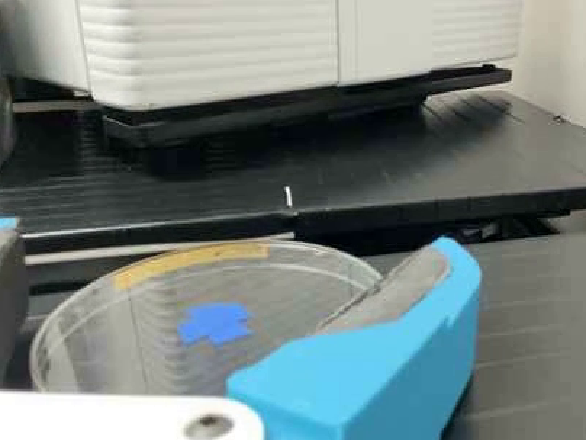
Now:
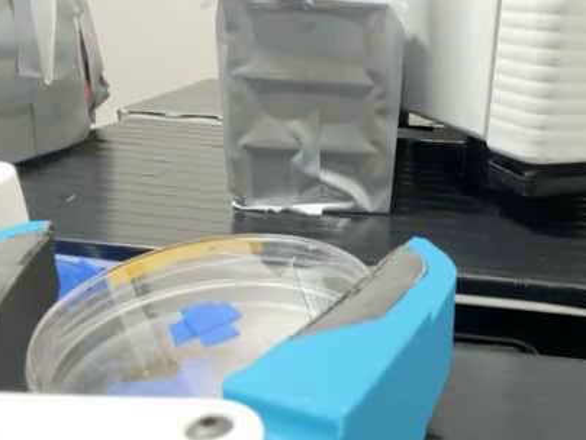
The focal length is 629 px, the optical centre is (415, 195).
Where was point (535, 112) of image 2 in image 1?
[123, 57]
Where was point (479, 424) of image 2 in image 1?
out of view
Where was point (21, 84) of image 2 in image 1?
out of view
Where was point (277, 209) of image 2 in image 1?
out of view
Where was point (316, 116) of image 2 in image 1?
out of view
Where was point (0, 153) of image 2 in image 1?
out of view
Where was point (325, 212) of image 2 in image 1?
out of view
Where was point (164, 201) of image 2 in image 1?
out of view
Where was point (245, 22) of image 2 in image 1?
out of view
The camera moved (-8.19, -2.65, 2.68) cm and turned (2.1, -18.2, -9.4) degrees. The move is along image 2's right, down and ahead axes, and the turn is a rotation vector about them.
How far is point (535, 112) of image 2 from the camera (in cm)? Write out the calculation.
In image 1: (123, 57)
Lens distortion: small
Without the rotation = (123, 57) rotated by (-2.1, 18.2, 9.4) degrees = (363, 65)
Disparity in x = 363 − 535 = -172 px
Pixels from centre = 363 − 415 = -52 px
Depth = (focal length × move right − pixels from centre × move ahead) ÷ disparity = (629 × (-8.19) − (-52) × 2.68) ÷ (-172) = (-5151.51 − (-139.36)) ÷ (-172) = -5012.15 ÷ (-172) = 29.1 cm
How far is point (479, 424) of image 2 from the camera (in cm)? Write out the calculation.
In image 1: out of view, so can't triangulate
Depth ≈ 15.3 cm
